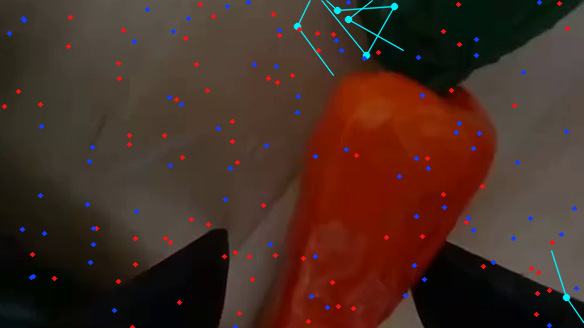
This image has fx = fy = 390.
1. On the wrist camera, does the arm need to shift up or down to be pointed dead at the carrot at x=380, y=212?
Head up to aim at the carrot at x=380, y=212.
